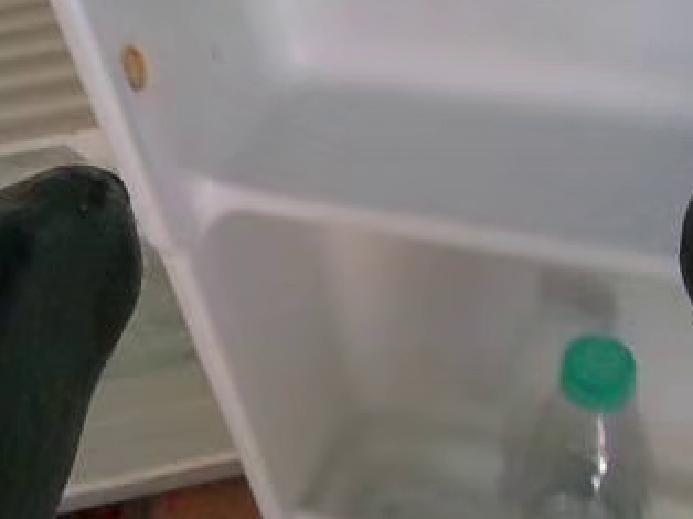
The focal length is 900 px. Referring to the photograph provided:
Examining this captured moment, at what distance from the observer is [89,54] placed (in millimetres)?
243

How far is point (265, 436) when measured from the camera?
40.6 cm

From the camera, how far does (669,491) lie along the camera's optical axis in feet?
1.42

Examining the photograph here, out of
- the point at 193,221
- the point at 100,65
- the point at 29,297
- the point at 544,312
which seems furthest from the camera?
the point at 544,312

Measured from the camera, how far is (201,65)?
287mm

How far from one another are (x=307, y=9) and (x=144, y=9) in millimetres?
63

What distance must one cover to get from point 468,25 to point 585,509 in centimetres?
24.7

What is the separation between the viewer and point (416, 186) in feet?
0.92

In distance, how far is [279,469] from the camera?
425 millimetres

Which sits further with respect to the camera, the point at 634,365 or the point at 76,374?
the point at 634,365

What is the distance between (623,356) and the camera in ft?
1.17

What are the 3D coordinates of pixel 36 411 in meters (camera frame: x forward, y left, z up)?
(0.076, 0.026, -0.012)

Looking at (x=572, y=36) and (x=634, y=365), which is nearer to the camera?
(x=572, y=36)

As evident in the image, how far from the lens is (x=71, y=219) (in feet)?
0.28

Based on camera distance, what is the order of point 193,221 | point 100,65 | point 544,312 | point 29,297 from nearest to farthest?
point 29,297 → point 100,65 → point 193,221 → point 544,312

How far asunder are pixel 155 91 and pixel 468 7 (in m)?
0.10

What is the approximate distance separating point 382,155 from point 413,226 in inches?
1.13

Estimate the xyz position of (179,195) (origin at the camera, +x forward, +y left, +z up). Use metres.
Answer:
(0.290, 0.054, 0.021)

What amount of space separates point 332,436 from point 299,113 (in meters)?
0.22

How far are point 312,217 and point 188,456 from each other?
16.43 inches

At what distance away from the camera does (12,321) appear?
71 mm

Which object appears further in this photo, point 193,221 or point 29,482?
point 193,221

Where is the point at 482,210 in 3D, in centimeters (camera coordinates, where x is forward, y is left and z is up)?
(26.9, -4.0, 1.5)
